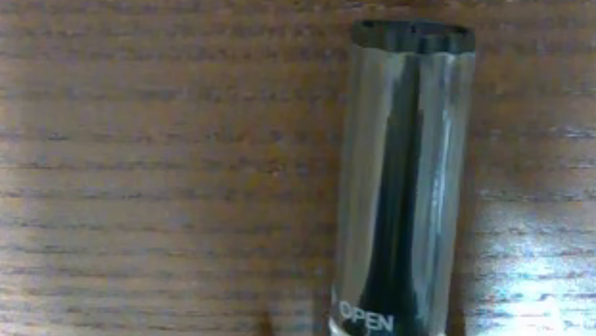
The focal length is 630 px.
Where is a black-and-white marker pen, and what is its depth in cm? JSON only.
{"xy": [414, 56], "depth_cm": 7.0}
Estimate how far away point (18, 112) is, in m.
0.08
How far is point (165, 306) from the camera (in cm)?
9.2
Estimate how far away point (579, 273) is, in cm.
9.1
